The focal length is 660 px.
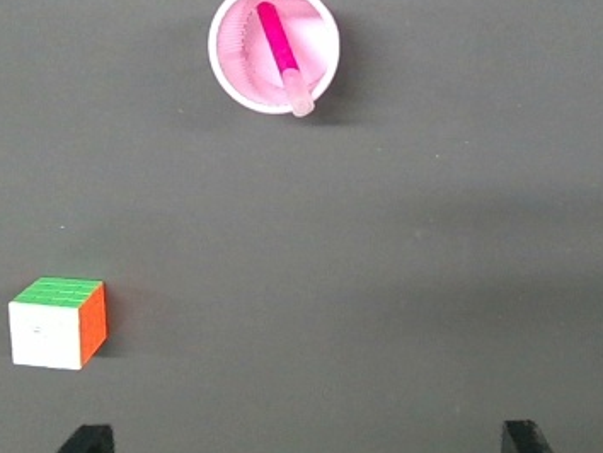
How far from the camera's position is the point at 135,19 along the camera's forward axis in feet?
1.829

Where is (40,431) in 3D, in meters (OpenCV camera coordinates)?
(-0.266, 0.210, 0.699)

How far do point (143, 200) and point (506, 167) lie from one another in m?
0.323

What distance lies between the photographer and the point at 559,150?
1.804 feet

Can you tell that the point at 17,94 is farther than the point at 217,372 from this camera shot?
No

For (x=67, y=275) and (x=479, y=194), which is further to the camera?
(x=67, y=275)

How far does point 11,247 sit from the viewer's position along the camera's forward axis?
0.636 m

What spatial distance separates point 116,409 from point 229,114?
1.062 ft

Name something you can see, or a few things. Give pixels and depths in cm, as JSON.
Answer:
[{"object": "pink cup", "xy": [230, 57], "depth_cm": 49.3}]

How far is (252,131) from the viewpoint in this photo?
0.576 meters

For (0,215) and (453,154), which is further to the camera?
(0,215)

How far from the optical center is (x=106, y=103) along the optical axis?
1.911 ft

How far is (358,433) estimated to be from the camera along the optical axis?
2.160ft

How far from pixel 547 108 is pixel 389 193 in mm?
153

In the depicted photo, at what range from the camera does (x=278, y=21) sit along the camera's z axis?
18.72 inches

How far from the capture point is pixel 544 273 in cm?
58.5

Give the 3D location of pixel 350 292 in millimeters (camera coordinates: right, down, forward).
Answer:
(46, 61, 612)

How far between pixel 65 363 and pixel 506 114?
440mm
